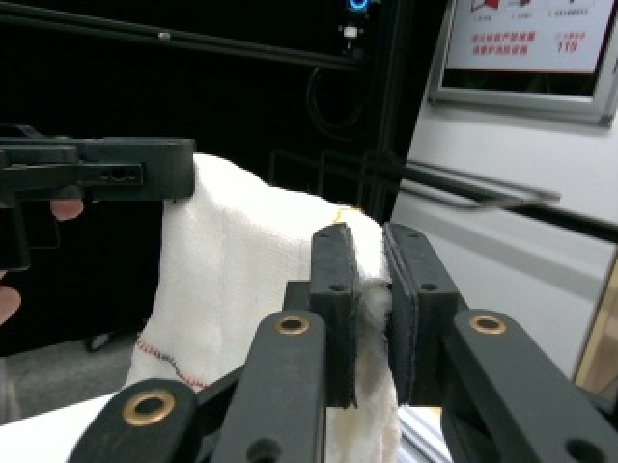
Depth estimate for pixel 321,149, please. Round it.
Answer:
It's about 154 centimetres away.
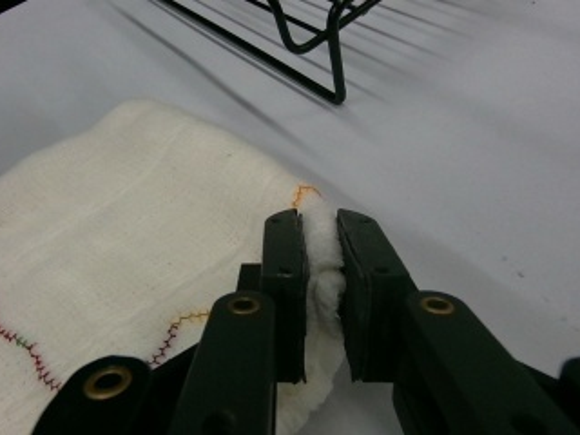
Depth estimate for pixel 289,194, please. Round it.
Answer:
It's about 11 centimetres away.
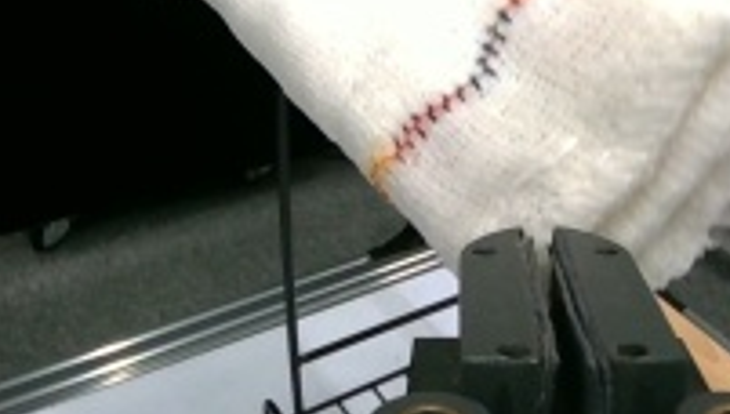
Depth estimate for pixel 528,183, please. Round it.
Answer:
It's about 11 centimetres away.
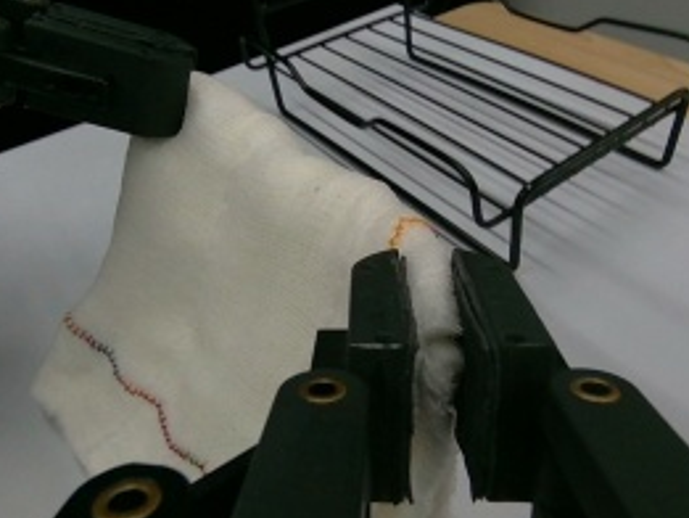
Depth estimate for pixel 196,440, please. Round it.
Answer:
It's about 17 centimetres away.
